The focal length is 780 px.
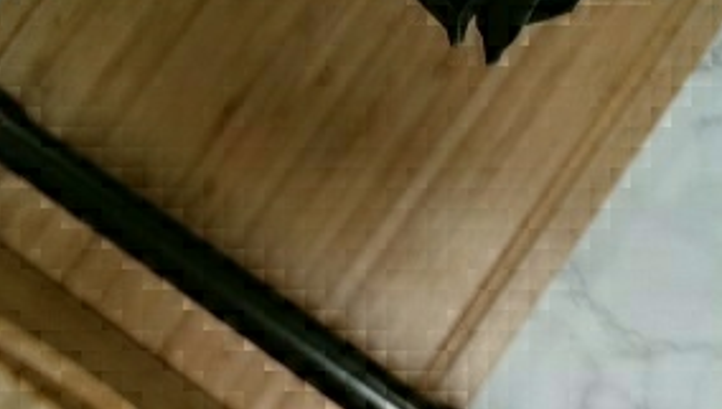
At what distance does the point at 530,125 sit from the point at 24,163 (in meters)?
0.224

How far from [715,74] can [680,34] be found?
0.031 metres

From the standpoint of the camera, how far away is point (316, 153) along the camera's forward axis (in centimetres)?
37.6

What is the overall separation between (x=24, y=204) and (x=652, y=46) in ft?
1.016

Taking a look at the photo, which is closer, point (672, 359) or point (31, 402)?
point (31, 402)

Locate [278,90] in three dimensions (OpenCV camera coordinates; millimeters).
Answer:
(-40, -56, 379)

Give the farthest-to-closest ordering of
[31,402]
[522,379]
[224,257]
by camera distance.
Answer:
[522,379] → [31,402] → [224,257]

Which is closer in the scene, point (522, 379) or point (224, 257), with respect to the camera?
point (224, 257)

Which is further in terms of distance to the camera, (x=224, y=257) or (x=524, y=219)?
(x=524, y=219)

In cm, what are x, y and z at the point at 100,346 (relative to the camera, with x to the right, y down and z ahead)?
(-10.8, 5.9, 32.4)

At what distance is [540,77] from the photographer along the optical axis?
14.75 inches

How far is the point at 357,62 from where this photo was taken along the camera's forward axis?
0.379m

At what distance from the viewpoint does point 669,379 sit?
379 mm

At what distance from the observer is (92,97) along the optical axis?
0.381m

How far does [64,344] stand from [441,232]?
0.172 metres

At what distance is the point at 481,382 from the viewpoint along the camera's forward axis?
0.365 metres

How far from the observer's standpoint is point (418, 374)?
36.6 centimetres

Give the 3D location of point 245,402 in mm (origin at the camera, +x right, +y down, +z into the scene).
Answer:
(-54, 92, 366)

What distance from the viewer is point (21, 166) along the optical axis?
305 mm

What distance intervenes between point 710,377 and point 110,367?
0.272 metres

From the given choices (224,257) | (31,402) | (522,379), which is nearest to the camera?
(224,257)

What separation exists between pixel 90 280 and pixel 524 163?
0.214 m

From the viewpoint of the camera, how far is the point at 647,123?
0.371 m
